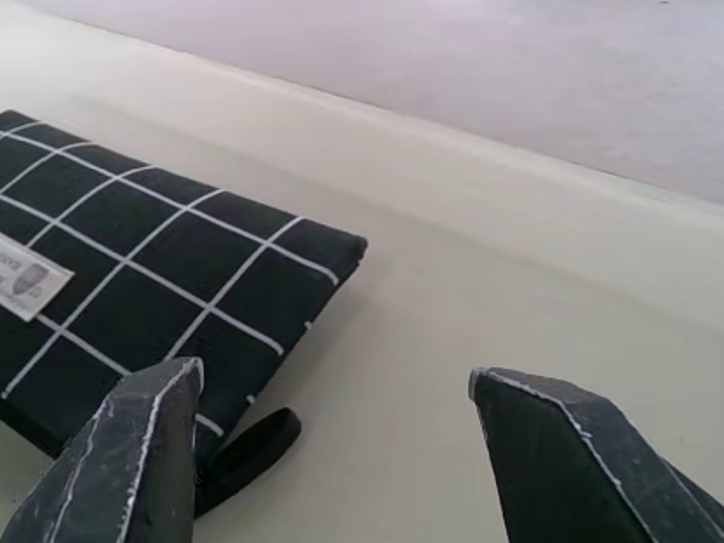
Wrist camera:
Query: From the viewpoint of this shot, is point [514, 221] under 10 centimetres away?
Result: Nope
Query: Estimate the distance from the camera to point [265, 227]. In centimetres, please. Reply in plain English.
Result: I'd say 24.6 centimetres.
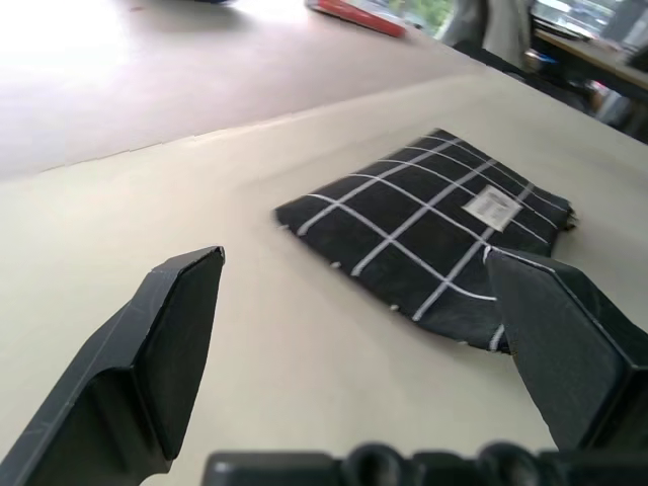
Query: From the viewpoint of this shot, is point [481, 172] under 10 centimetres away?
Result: Nope
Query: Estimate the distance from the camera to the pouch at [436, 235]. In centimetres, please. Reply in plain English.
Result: I'd say 22.0 centimetres.
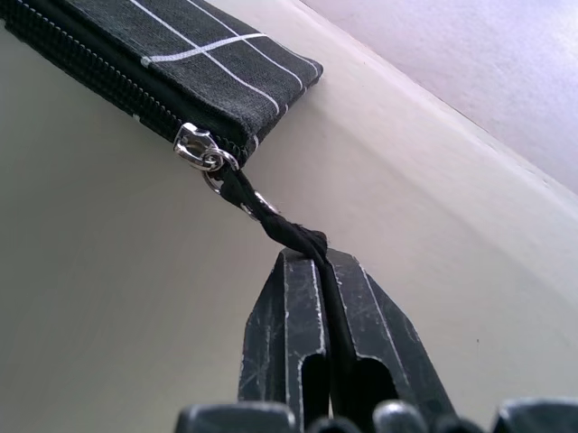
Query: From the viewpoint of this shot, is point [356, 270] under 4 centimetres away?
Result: Nope
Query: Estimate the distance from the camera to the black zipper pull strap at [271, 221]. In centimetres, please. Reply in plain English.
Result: I'd say 8.1 centimetres.
